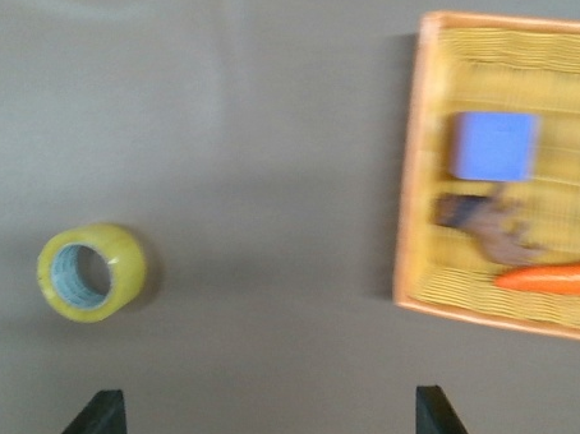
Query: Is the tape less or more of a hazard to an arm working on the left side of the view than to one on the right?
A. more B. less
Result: A
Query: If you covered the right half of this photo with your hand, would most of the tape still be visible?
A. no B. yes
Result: B
